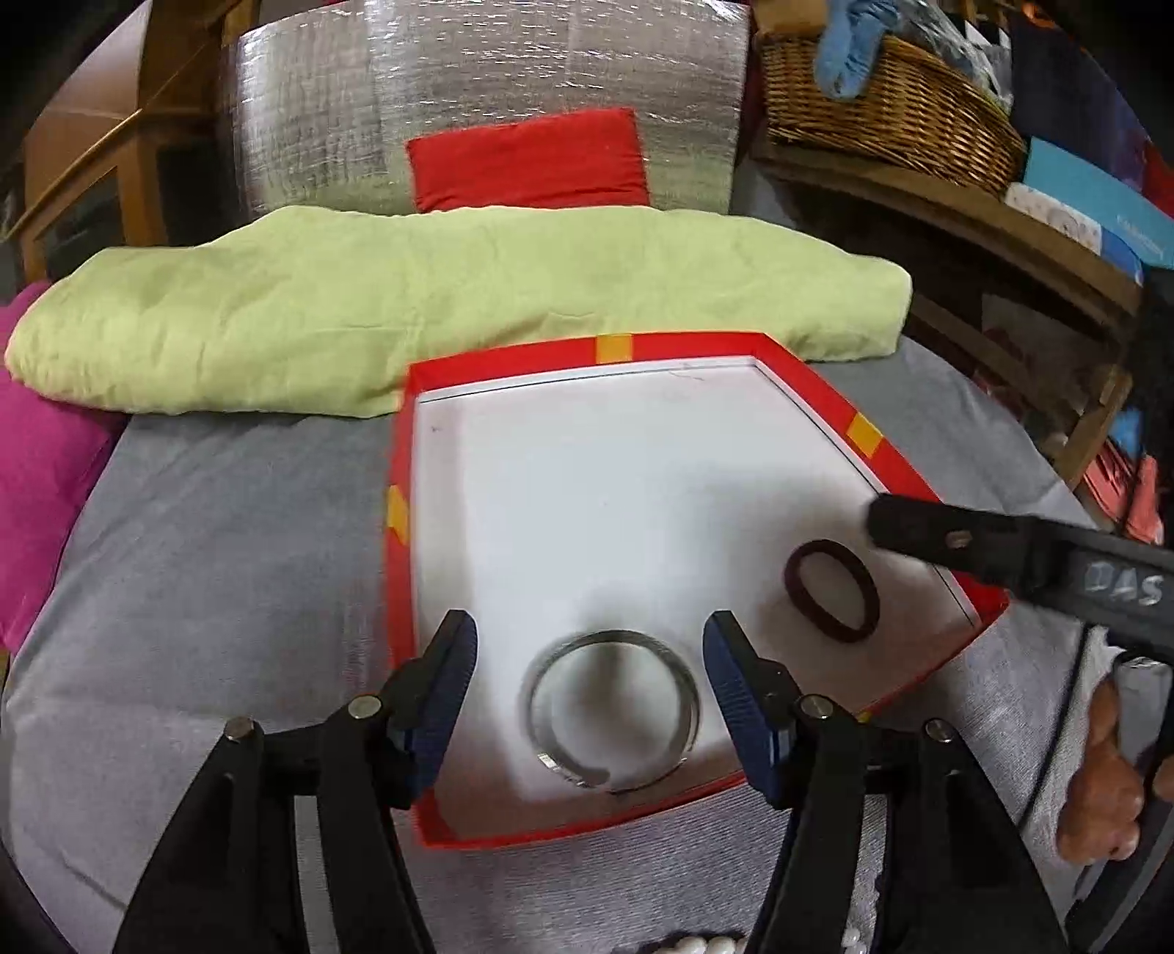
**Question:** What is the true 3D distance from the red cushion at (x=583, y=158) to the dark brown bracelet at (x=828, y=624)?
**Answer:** About 30.6 inches apart.

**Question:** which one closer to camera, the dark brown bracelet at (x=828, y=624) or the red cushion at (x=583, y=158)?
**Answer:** The nearer one is the dark brown bracelet.

